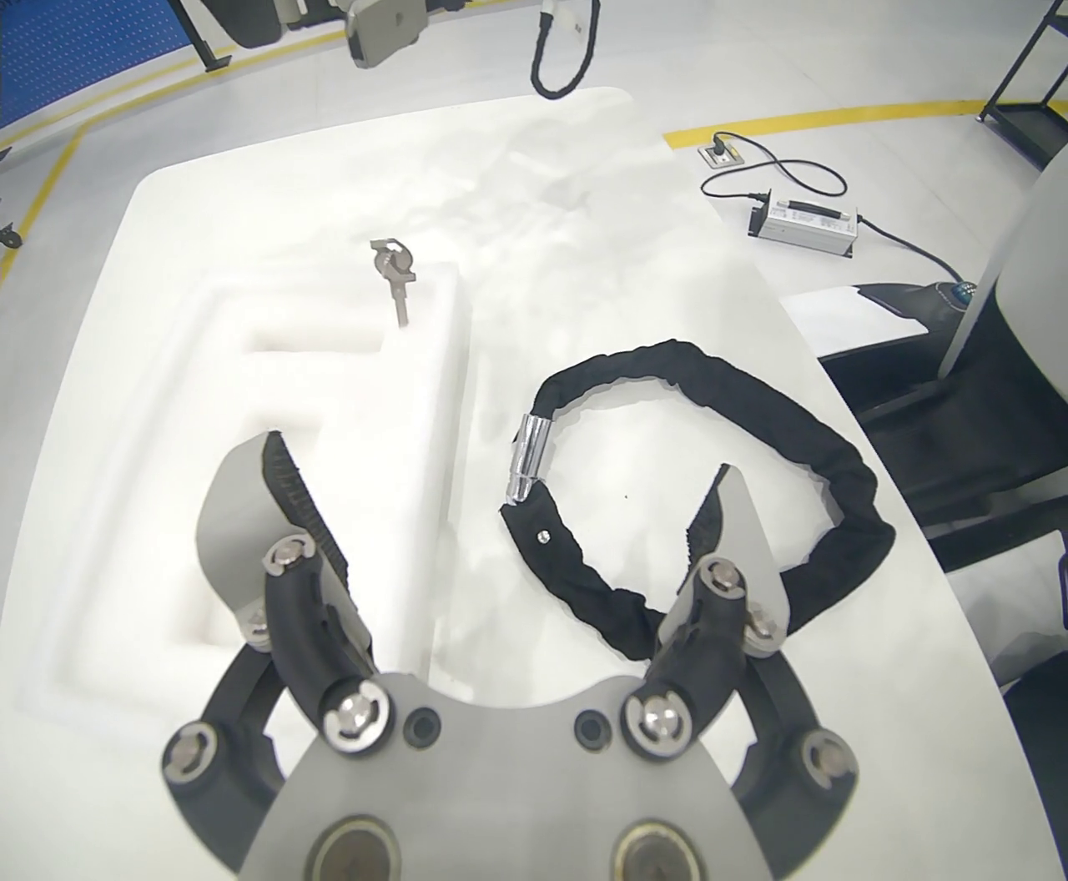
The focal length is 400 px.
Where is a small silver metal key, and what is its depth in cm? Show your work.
Location: (390, 255)
Edges: (388, 238), (407, 323)
Apparent size = sqrt((407 - 388)^2 + (323 - 238)^2) = 87 px
Actual size: about 5.2 cm
Depth = focal length * actual size / apparent size = 400 * 5.2 / 87 = 23.9 cm
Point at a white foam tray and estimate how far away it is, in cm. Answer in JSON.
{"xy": [305, 353], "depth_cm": 26.6}
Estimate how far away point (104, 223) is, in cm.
149.0
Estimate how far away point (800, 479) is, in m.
0.25
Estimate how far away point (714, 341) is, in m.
0.30
